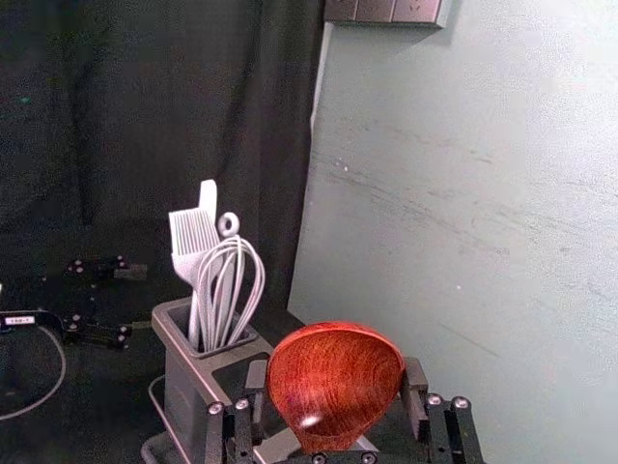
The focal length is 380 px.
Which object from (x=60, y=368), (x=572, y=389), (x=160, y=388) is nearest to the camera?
(x=160, y=388)

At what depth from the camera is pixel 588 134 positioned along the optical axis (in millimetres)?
544

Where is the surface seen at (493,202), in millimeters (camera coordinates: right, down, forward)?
(320, -52, 653)

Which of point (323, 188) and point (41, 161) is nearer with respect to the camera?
point (41, 161)

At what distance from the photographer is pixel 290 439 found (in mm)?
212

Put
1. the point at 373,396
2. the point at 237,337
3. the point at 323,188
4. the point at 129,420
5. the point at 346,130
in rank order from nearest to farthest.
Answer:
1. the point at 373,396
2. the point at 237,337
3. the point at 129,420
4. the point at 346,130
5. the point at 323,188

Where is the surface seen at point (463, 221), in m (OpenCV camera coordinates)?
(0.286, -0.020, 0.697)

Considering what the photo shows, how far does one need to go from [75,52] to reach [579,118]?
0.806 meters

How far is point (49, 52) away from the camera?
0.614m

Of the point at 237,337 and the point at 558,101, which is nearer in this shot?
the point at 237,337

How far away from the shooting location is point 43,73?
0.621 m

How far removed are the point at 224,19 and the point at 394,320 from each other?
0.718m

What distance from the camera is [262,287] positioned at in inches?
10.75

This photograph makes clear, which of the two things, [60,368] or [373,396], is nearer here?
[373,396]

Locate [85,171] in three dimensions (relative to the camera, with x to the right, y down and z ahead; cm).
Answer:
(-42.6, -11.7, 72.2)

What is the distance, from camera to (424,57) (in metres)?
0.690

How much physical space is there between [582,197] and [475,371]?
0.376 metres

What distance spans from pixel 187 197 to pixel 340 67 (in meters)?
0.445

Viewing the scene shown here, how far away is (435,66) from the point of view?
68.0cm

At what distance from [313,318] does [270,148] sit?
469 mm

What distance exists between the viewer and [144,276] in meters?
0.441

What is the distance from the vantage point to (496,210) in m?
0.652

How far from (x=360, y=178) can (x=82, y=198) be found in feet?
1.868
